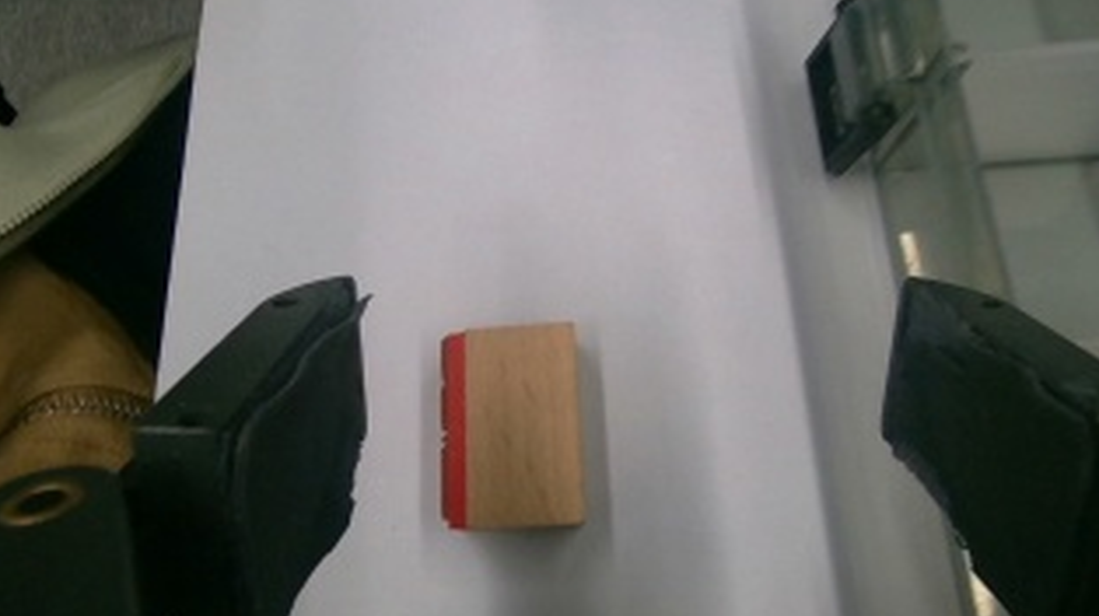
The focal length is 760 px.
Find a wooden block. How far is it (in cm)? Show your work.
Location: (516, 456)
Edges: (512, 327), (512, 526)
Span in the image = 526 − 327 = 199 px
Real span ≈ 3.4 cm
Distance = focal length × real span ÷ span in the image = 760 × 3.4 ÷ 199 = 13.0 cm
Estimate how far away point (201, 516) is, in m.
0.06
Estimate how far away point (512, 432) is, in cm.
13.3
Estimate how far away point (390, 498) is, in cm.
14.4
